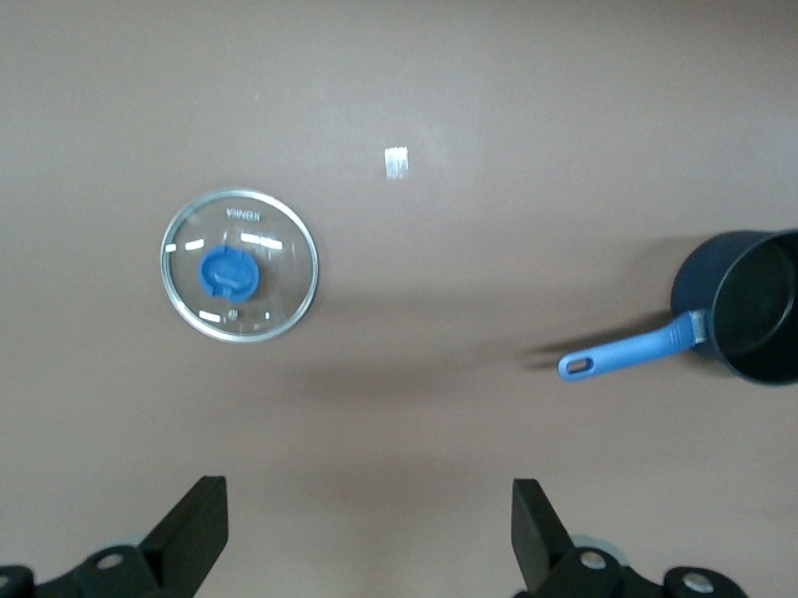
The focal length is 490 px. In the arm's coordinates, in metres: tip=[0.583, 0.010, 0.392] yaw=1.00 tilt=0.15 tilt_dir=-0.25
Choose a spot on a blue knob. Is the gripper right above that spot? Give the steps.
Blue knob: at (228, 268)
Spot straight below the gripper: (377, 279)
Gap right in the image ≈ -0.157 m
Gap up in the image ≈ 0.023 m
Image right, in the arm's axes = (cos(yaw), sin(yaw)) = (cos(1.00), sin(1.00)) = (0.540, 0.841)
Image up, in the arm's axes = (-sin(yaw), cos(yaw)) = (-0.841, 0.540)
Move = gap right × image right + gap up × image up = -0.157 × (0.540, 0.841) + 0.023 × (-0.841, 0.540) = (-0.104, -0.120) m
Goal = tip + move = (0.583, 0.010) + (-0.104, -0.120) = (0.479, -0.110) m
Distance to move = √((-0.104)² + (-0.120)²) = 0.159 m
Lined up (within 0.02 m)? 0.159 ≥ 0.02, so no
